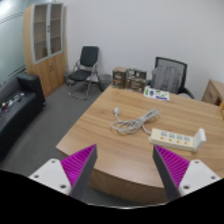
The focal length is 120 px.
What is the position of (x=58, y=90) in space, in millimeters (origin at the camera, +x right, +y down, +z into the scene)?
(-1115, -425, 2276)

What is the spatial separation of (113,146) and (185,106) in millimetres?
589

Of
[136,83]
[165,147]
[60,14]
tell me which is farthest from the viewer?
[60,14]

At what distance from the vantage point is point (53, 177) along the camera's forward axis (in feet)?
0.24

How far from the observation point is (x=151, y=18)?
50.16 inches

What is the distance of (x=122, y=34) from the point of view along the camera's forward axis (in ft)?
5.26

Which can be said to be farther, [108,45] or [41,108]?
[108,45]

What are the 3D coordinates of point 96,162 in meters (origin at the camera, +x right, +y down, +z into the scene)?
(-0.066, 0.210, 0.463)

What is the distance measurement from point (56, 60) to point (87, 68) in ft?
2.22

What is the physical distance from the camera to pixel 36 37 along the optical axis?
130.2 cm

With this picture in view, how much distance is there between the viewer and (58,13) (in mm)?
1426

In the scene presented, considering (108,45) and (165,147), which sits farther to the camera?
(108,45)

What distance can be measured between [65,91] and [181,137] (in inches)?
87.22

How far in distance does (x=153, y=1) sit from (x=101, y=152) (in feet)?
6.49

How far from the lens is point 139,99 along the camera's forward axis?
801mm

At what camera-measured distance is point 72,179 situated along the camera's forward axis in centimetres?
8.1

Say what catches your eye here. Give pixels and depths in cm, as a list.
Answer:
- wooden desk (103, 153): 49.3 cm
- charger (200, 136): 40.6 cm
- white power strip (172, 136): 50.9 cm

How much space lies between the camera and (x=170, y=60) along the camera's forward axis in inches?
47.74
